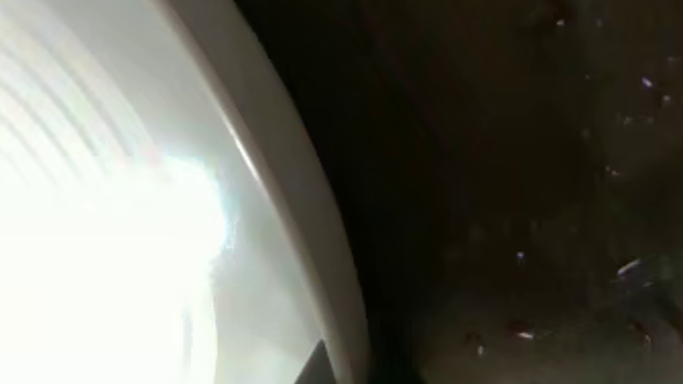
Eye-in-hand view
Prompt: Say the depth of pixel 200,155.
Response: Approx. 101 mm

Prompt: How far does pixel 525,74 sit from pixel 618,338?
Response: Approx. 35 mm

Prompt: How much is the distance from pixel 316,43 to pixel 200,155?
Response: Approx. 28 mm

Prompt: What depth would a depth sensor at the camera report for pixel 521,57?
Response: Approx. 71 mm

